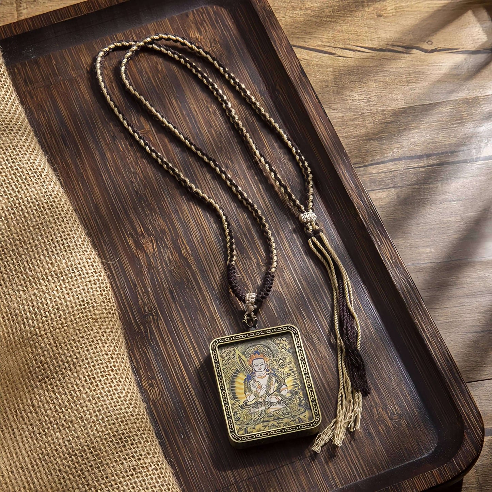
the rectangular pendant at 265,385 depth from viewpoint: 378 millimeters.
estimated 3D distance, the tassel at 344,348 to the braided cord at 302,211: 78 millimeters.
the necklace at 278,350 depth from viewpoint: 386 millimeters.
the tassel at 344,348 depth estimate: 393 millimeters.
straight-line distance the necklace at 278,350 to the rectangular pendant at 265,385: 19 millimeters.
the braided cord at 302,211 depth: 424 millimeters.
